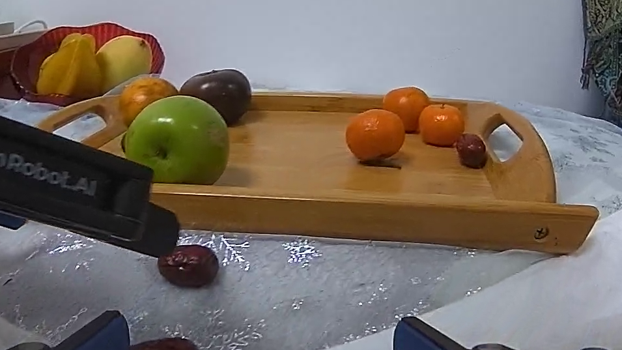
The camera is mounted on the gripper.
### Sorting the image centre and the loose red date located at 187,266 by x ascending, which comes first, the object or the centre?
the object

### Picture a shutter sliding down over the image from the top. Which gets covered first: the loose red date located at 187,266 or the green apple located at 179,139?
the green apple

